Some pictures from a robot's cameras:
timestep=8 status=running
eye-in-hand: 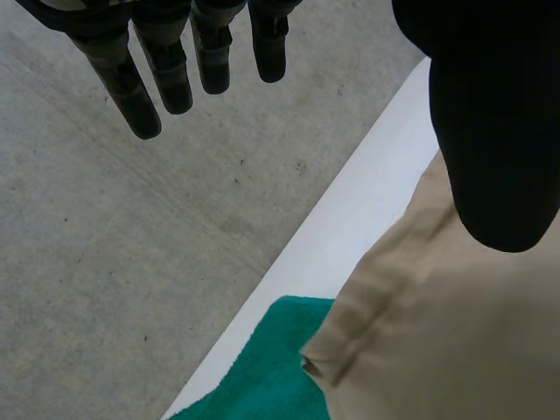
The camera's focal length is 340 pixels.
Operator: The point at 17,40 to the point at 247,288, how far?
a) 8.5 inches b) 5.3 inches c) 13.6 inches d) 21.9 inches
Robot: d) 21.9 inches
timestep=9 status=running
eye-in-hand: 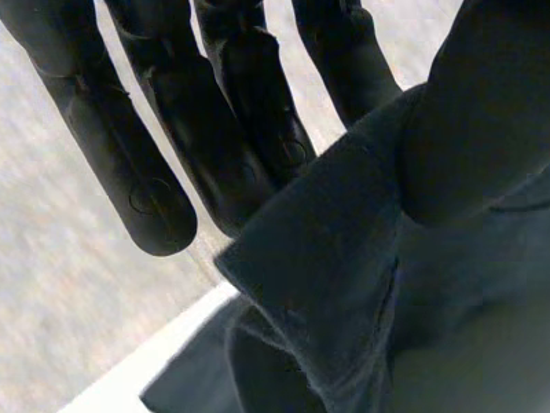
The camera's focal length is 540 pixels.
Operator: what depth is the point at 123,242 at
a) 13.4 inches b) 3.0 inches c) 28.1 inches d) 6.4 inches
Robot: c) 28.1 inches
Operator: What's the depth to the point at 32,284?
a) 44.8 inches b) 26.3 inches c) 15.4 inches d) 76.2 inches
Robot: b) 26.3 inches
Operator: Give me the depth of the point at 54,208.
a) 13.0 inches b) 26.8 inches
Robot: b) 26.8 inches
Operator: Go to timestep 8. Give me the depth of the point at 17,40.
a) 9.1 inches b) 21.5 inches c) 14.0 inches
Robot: b) 21.5 inches
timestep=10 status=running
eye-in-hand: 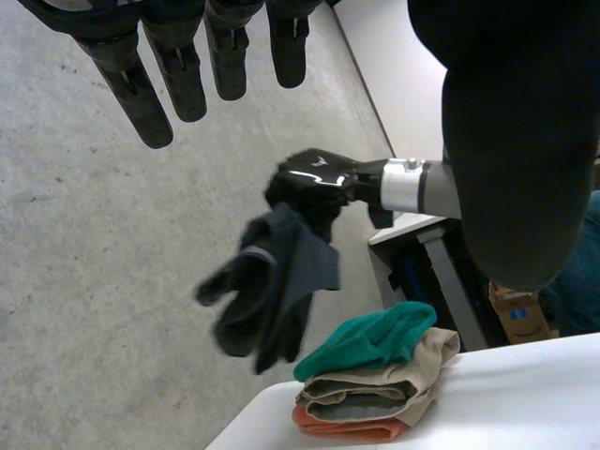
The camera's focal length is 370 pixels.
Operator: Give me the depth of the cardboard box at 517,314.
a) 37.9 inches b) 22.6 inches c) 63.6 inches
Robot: c) 63.6 inches
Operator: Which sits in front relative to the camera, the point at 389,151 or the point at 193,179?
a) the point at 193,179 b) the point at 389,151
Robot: a) the point at 193,179
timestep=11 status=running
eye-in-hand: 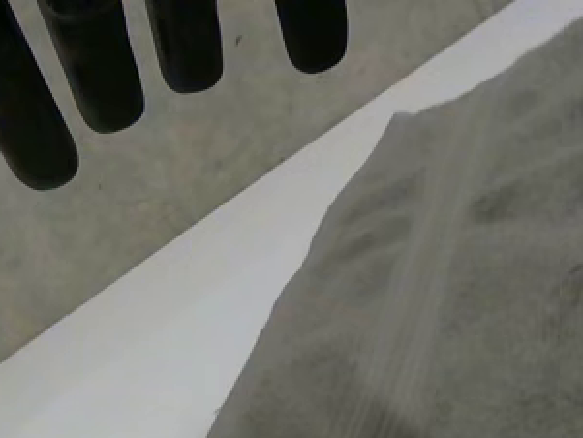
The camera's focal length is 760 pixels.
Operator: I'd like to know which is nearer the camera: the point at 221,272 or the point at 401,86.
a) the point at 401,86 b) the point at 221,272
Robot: b) the point at 221,272
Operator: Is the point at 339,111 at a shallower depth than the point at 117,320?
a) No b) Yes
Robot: a) No
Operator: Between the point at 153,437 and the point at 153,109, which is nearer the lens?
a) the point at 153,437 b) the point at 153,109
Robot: a) the point at 153,437
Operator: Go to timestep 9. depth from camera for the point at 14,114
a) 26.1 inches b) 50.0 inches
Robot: a) 26.1 inches
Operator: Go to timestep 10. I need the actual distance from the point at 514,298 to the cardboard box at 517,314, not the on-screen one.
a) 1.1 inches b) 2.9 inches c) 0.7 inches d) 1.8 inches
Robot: b) 2.9 inches
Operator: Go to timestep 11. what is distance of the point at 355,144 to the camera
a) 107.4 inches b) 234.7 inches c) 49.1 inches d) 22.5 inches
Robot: d) 22.5 inches
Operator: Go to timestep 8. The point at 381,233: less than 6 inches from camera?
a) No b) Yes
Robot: a) No
